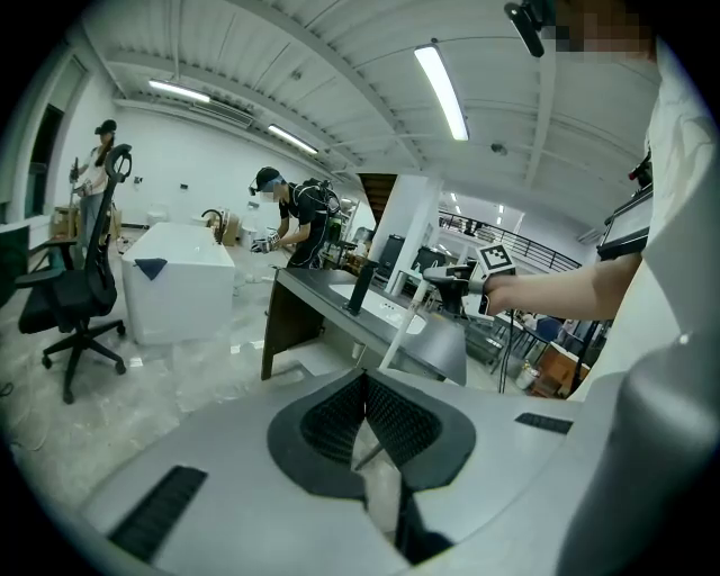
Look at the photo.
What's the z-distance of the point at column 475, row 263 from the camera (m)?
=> 0.309 m.
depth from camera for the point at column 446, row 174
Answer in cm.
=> 255.7 cm.
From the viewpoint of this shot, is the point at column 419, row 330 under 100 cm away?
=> Yes.
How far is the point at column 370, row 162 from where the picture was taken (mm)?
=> 3455 mm.
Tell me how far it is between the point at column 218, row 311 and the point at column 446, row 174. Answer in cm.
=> 370.1 cm.
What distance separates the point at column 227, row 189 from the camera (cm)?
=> 288.6 cm.
